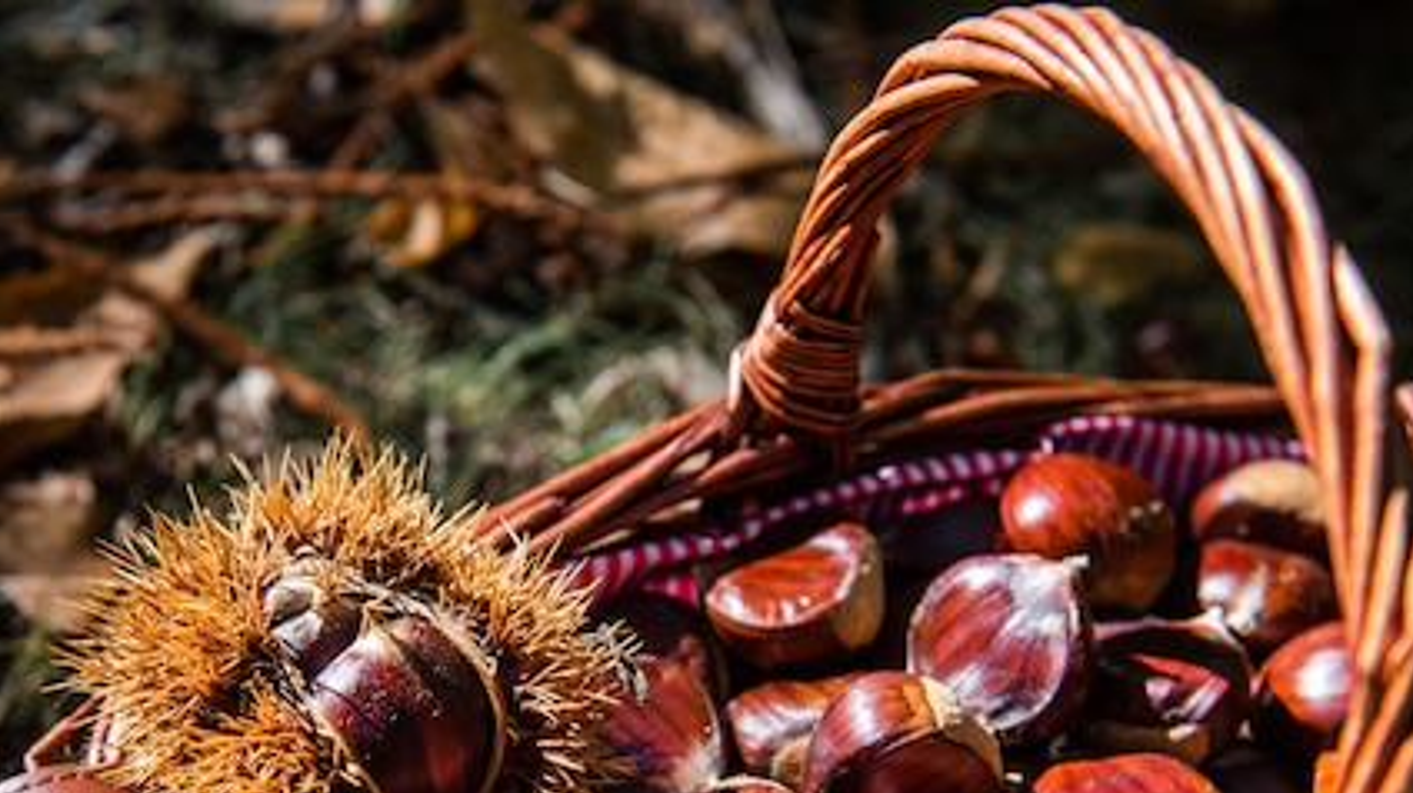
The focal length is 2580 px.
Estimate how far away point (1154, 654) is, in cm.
42.8
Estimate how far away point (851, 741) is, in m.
0.40
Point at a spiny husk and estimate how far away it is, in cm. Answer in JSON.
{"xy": [281, 758], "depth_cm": 36.1}
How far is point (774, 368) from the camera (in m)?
0.43
